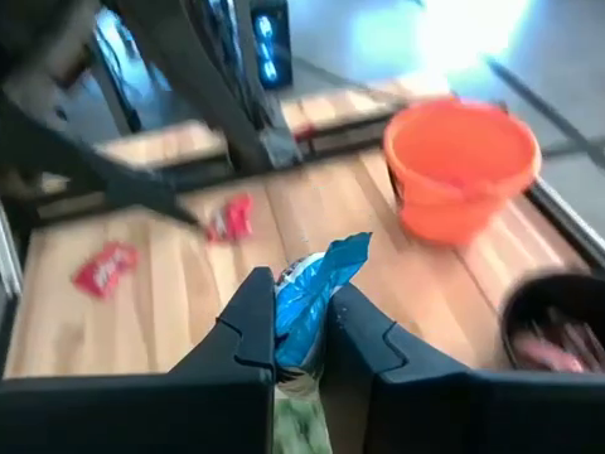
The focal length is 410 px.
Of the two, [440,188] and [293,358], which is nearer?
[293,358]

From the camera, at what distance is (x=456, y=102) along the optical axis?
0.53 meters

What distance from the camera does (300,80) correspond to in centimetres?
242.3

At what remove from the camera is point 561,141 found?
75.99 inches

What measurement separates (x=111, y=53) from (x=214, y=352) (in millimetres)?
1805

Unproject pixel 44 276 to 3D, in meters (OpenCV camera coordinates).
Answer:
(-0.369, 0.071, 0.555)

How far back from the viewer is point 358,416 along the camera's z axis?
0.07 m

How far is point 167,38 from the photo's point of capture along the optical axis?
13.4 centimetres

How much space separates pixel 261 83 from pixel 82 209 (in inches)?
72.70

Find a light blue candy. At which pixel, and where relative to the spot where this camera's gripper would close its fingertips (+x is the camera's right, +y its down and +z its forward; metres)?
(309, 303), offset (0.000, -0.002, -0.024)

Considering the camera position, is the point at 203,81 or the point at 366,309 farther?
the point at 203,81

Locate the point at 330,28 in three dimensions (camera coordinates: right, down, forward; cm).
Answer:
(19.1, -136.5, 282.8)

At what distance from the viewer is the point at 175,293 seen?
529 mm

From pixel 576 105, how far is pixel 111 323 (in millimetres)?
2364

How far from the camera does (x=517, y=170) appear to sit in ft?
1.59

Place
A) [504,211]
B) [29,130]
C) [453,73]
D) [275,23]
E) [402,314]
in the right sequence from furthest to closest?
[453,73]
[275,23]
[504,211]
[402,314]
[29,130]

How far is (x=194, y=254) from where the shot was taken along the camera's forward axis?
570mm
